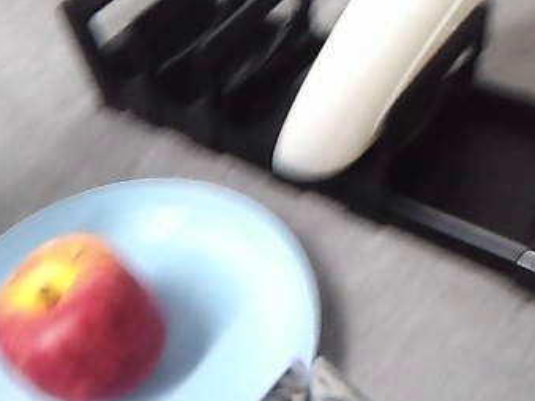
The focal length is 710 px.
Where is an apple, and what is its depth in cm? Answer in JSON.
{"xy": [78, 326], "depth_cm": 29.0}
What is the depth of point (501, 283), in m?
0.360
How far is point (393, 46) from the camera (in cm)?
26.7
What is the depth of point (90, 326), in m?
0.291
